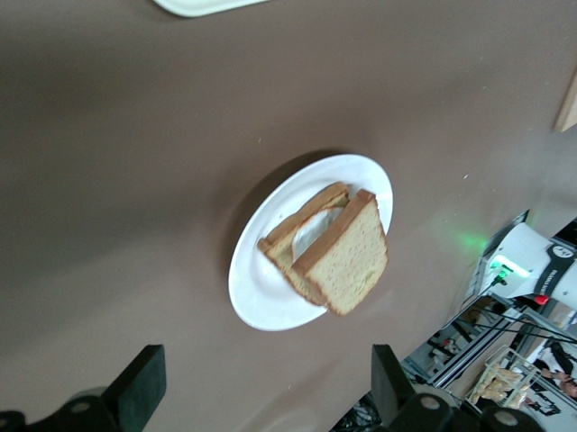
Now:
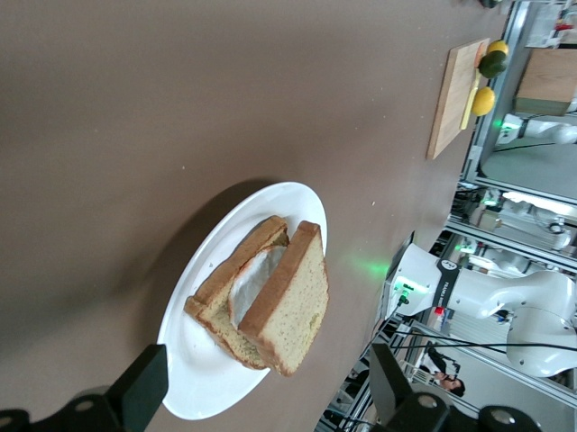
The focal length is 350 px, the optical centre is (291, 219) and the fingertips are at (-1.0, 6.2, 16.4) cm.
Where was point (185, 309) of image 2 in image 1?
[257, 247]
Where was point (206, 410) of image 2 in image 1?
[268, 324]
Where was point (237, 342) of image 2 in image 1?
[298, 280]
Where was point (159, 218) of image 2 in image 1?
[238, 177]
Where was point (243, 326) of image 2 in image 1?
[296, 266]
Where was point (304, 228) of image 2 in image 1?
[360, 195]
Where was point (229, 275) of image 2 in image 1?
[293, 226]
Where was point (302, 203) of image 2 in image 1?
[366, 174]
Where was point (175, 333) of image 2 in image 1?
[247, 262]
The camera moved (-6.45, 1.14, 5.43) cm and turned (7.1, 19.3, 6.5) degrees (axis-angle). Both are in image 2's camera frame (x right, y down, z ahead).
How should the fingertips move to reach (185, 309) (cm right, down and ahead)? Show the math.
In image 1: (257, 247)
Lens distortion: small
Without the rotation = (257, 247) rotated by (-7.1, -19.3, -6.5) degrees = (134, 308)
Shift in x = 134 − 185 = -51 px
Pixels from centre = 134 − 291 = -157 px
Depth = (focal length × move right − pixels from centre × move ahead) / shift = (350 × (-6.45) − (-157) × 5.43) / (-51) = (-2257.5 − (-852.51)) / (-51) = -1404.99 / (-51) = 27.5 cm
Right of the camera = (x − centre x) × depth / focal length = (185 − 291) × 27.5 / 350 = -8.3 cm
Down from the camera = (y − centre y) × depth / focal length = (309 − 219) × 27.5 / 350 = 7.1 cm
Offset = (right, down, depth) − fingertips = (-8.3, 7.1, 27.5) − (-1.0, 6.2, 16.4) = (-7.3, 0.9, 11.1) cm
Would closing now pinch that exact spot? no
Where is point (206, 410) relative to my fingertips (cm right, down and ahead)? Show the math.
In image 1: (268, 324)
Lens distortion: small
Without the rotation = (268, 324) rotated by (-7.1, -19.3, -6.5) degrees = (155, 394)
Shift in x = 155 − 206 = -51 px
Pixels from centre = 155 − 291 = -136 px
Depth = (focal length × move right − pixels from centre × move ahead) / shift = (350 × (-6.45) − (-136) × 5.43) / (-51) = (-2257.5 − (-738.48)) / (-51) = -1519.02 / (-51) = 29.8 cm
Right of the camera ≈ -7.3 cm
Down from the camera ≈ 16.4 cm
Offset = (right, down, depth) − fingertips = (-7.3, 16.4, 29.8) − (-1.0, 6.2, 16.4) = (-6.3, 10.2, 13.4) cm
Would closing now pinch that exact spot? no
